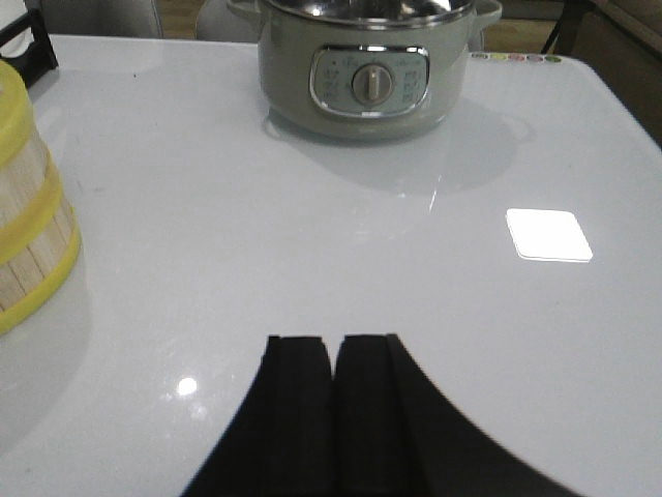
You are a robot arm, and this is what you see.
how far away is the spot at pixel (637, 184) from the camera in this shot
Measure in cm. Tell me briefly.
In camera coordinates, the spot at pixel (637, 184) has a depth of 54.6 cm.

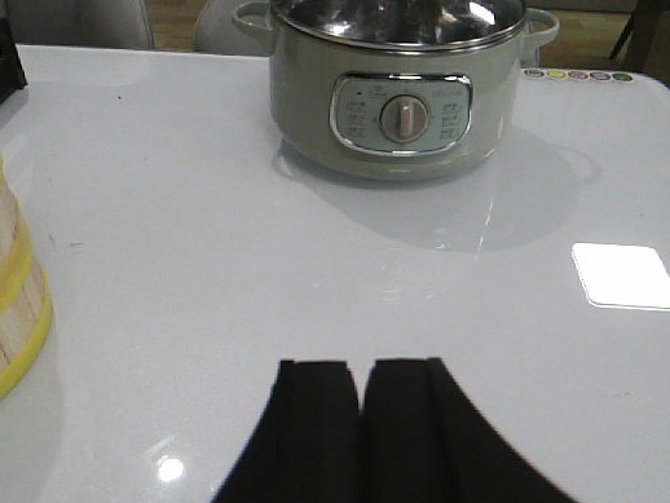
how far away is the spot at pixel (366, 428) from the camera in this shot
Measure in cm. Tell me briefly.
In camera coordinates, the spot at pixel (366, 428) has a depth of 9.8 cm.

